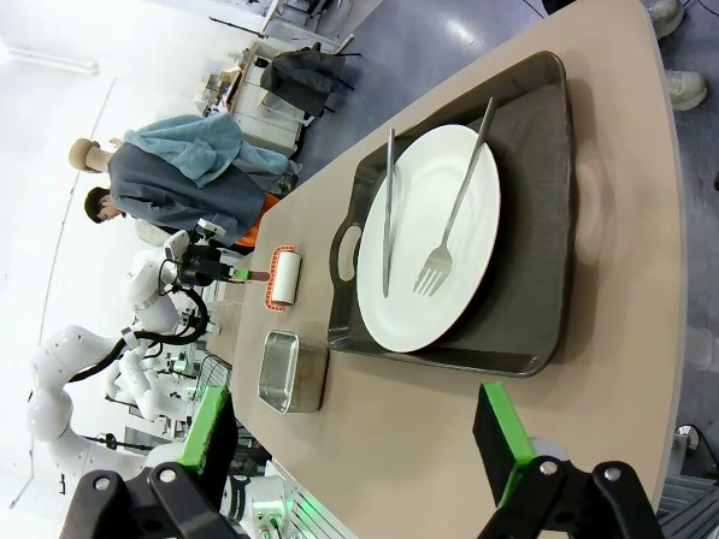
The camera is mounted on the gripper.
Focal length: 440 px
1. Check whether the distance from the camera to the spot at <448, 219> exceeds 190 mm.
Yep
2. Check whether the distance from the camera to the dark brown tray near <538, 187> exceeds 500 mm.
Nope
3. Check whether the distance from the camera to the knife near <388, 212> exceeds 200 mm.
Yep
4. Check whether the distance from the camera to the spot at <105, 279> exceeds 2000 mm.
Yep
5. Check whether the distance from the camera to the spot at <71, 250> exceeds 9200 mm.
Nope
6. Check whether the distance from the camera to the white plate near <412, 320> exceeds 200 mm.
Yep
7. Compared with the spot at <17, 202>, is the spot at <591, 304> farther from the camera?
Nope
